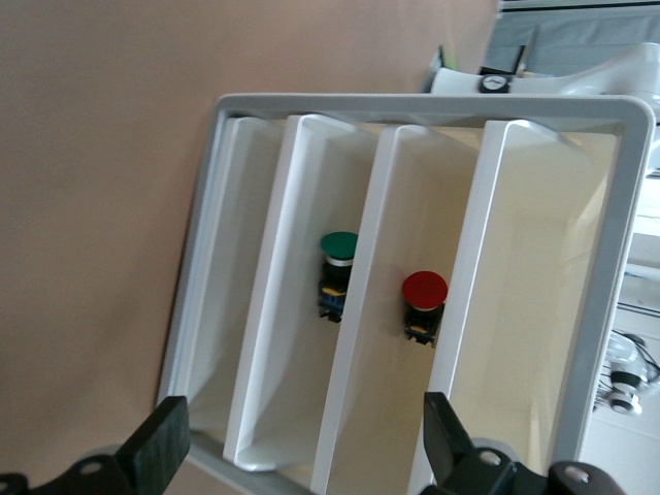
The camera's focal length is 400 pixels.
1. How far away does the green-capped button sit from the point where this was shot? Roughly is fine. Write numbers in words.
thirty-four centimetres
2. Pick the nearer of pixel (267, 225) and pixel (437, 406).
pixel (437, 406)
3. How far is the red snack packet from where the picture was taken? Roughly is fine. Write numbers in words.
no red snack packet visible
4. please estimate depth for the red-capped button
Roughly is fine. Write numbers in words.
thirty-four centimetres
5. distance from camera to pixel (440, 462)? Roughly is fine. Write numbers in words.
twelve centimetres
